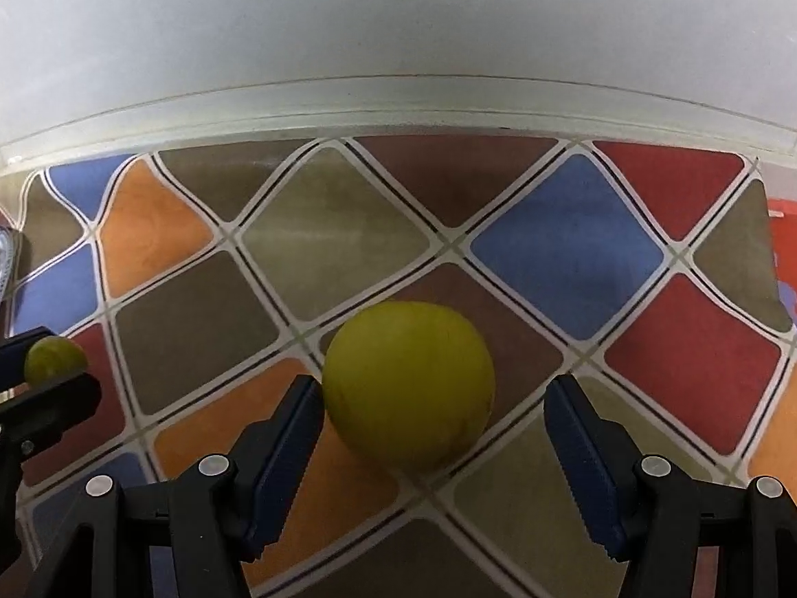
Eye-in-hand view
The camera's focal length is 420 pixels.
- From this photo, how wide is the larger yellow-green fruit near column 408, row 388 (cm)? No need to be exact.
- Somewhere near 5cm.
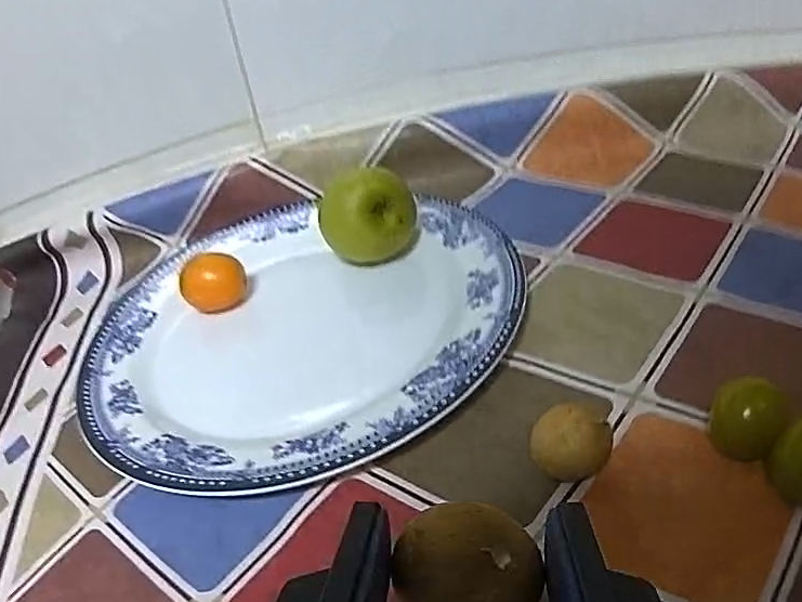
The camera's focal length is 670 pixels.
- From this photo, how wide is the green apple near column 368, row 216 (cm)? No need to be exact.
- Somewhere near 5cm.
